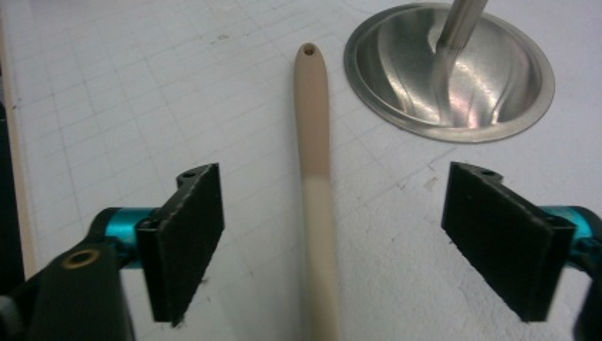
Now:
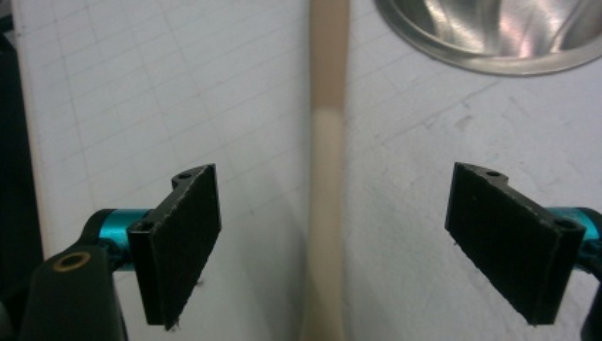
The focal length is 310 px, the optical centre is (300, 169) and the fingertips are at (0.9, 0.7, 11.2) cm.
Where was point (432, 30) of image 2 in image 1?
[397, 105]
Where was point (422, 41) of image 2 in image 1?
[390, 114]
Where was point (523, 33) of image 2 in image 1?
[468, 109]
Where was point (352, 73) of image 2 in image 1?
[334, 142]
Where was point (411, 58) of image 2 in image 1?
[382, 129]
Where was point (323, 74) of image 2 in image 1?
[308, 143]
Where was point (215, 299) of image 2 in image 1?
out of view
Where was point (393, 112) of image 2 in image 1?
[372, 176]
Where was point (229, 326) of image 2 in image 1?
out of view
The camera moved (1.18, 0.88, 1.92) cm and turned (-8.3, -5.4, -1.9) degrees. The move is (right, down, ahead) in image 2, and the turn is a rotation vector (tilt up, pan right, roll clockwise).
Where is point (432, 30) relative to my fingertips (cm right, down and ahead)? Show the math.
Same point in image 1: (397, 105)
Lens distortion: small
Corrected for the turn = (397, 105) rotated by (8.3, 5.4, 1.9) degrees = (438, 57)
Shift in y = 57 - 30 = 27 px
Pixels from centre = 57 - 169 = -112 px
Depth = (focal length * move down - pixels from centre * move ahead) / shift = (310 * 0.88 - (-112) * 1.92) / 27 = (272.8 - (-215.04)) / 27 = 487.84 / 27 = 18.1 cm
Right of the camera = (x - centre x) * depth / focal length = (432 - 300) * 18.1 / 310 = 7.7 cm
Down from the camera = (y - centre y) * depth / focal length = (30 - 169) * 18.1 / 310 = -8.1 cm
From the fingertips = (right, down, depth) - fingertips = (7.7, -8.1, 18.1) - (0.9, 0.7, 11.2) = (6.8, -8.8, 6.9) cm
Would the fingertips close on that exact spot? no
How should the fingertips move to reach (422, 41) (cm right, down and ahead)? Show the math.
Same point in image 1: (390, 114)
Lens distortion: small
Corrected for the turn = (390, 114) rotated by (8.3, 5.4, 1.9) degrees = (430, 67)
Shift in y = 67 - 41 = 26 px
Pixels from centre = 67 - 169 = -102 px
Depth = (focal length * move down - pixels from centre * move ahead) / shift = (310 * 0.88 - (-102) * 1.92) / 26 = (272.8 - (-195.84)) / 26 = 468.64 / 26 = 18.0 cm
Right of the camera = (x - centre x) * depth / focal length = (422 - 300) * 18.0 / 310 = 7.1 cm
Down from the camera = (y - centre y) * depth / focal length = (41 - 169) * 18.0 / 310 = -7.4 cm
From the fingertips = (right, down, depth) - fingertips = (7.1, -7.4, 18.0) - (0.9, 0.7, 11.2) = (6.2, -8.1, 6.8) cm
Would the fingertips close on that exact spot? no
